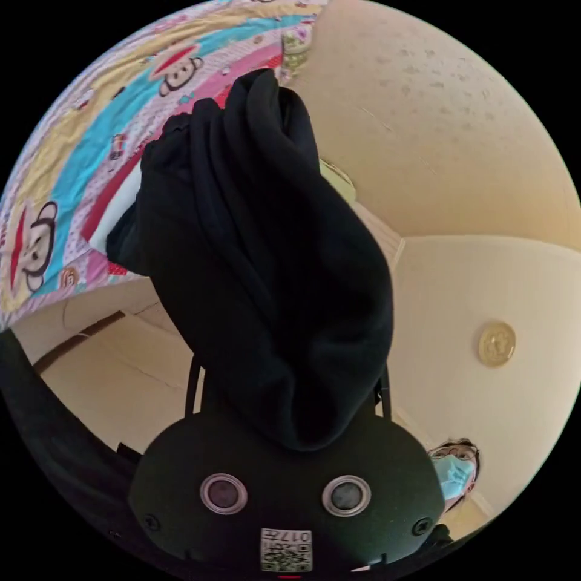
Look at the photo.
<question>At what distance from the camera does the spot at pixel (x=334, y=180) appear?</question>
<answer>56.8in, roughly.</answer>
